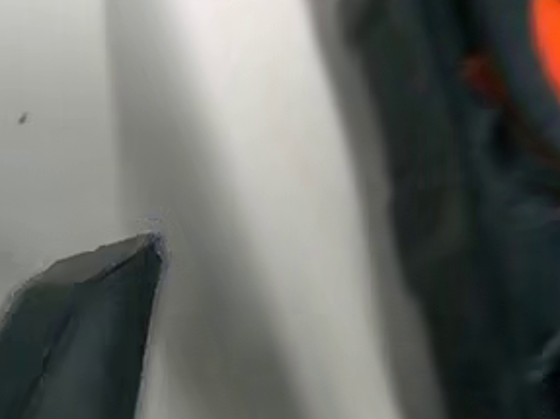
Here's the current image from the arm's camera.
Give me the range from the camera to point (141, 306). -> About 9.7 cm.
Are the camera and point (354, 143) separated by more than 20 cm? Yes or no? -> No.
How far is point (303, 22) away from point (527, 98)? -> About 4.9 cm.
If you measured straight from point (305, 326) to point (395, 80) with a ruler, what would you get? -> About 4.3 cm.
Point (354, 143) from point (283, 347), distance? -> About 4.2 cm.
